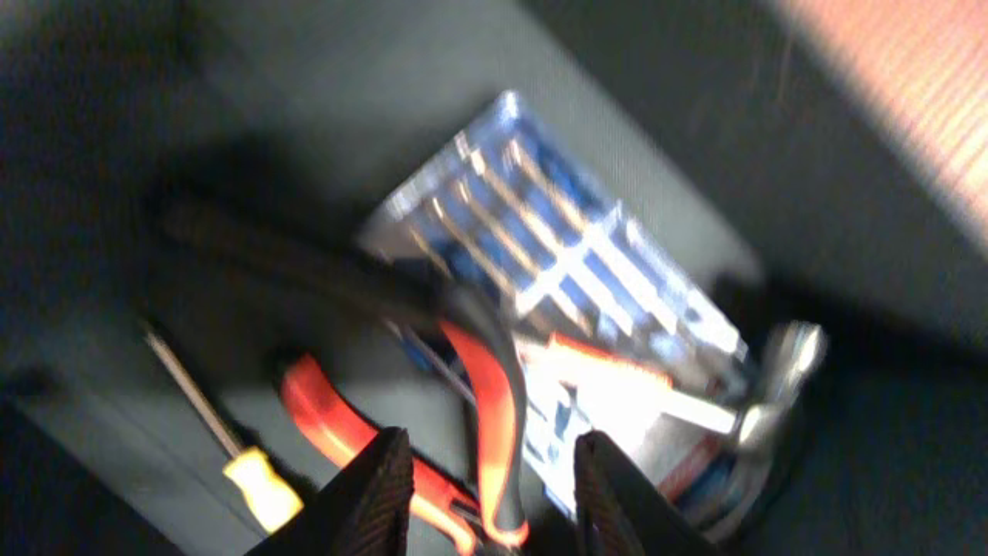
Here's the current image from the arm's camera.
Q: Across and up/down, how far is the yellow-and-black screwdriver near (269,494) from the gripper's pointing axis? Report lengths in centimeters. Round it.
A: Left: 6cm and down: 5cm
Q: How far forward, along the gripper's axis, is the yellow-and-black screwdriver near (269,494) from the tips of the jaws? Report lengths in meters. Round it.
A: 0.03m
